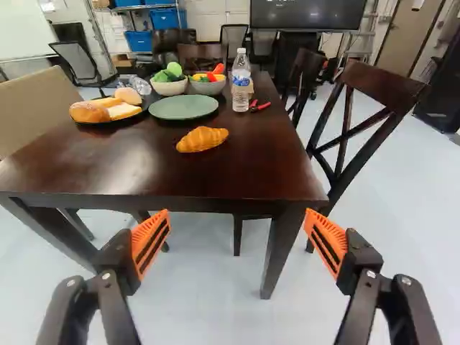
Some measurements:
Work out how far the croissant located at column 203, row 138 is from the bowl located at column 169, row 88. Reply in plain English. Answer: Just about 0.471 metres.
Work out how far the green plate located at column 184, row 107 is from the bottle located at column 241, row 67. Reply in plain English. Answer: Just about 0.255 metres.
Given the croissant and the green plate, return the one closer to the camera. Reply in plain English. Answer: The nearer one is the croissant.
How much does the croissant measure along its longest side? Reply in plain English. Answer: I make the croissant about 0.136 metres.
Check whether the width of the croissant is under 0.029 metres. Return a boolean. Answer: False
